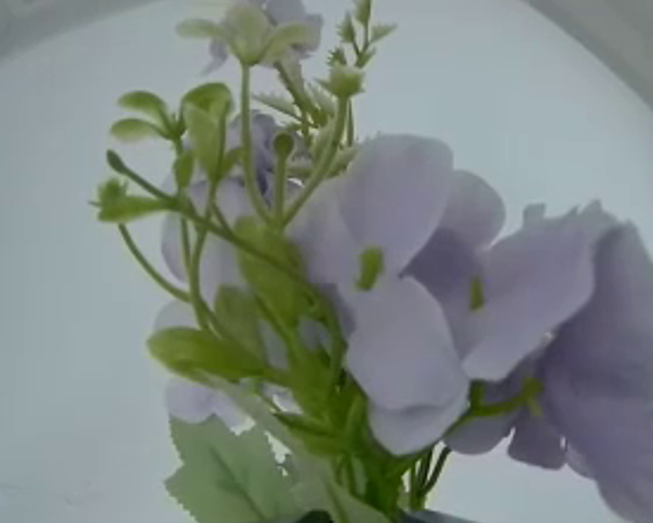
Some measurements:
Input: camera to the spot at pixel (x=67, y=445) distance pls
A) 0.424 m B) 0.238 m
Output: A
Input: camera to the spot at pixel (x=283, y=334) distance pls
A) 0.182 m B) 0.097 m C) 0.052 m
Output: B
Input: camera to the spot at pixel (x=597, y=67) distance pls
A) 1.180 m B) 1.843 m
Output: A
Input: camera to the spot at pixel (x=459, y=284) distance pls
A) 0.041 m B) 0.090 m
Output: B
